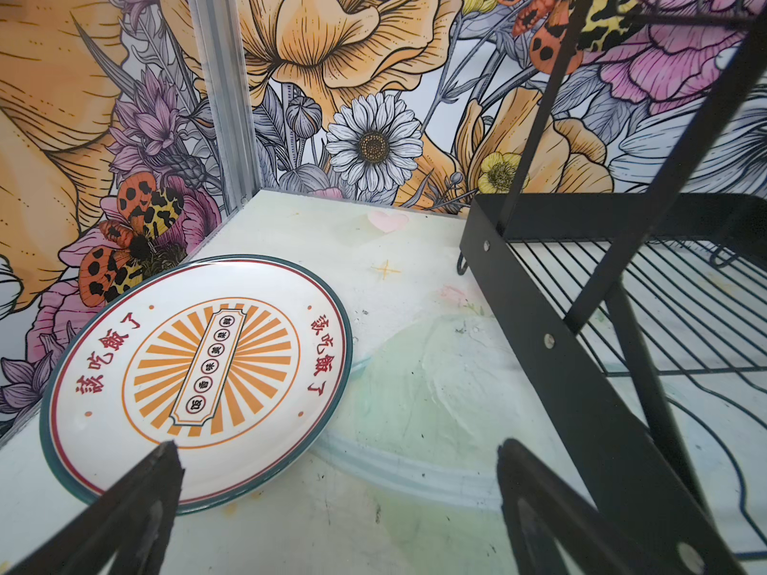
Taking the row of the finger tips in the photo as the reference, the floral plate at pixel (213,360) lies above it.
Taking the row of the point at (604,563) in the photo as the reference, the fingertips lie above it.
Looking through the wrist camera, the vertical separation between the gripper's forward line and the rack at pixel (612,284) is 1.2 cm up.
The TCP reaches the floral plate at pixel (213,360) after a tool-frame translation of 9.3 cm left, 7.2 cm down and 12.9 cm forward.
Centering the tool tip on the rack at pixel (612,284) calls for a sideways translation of 13.8 cm right.
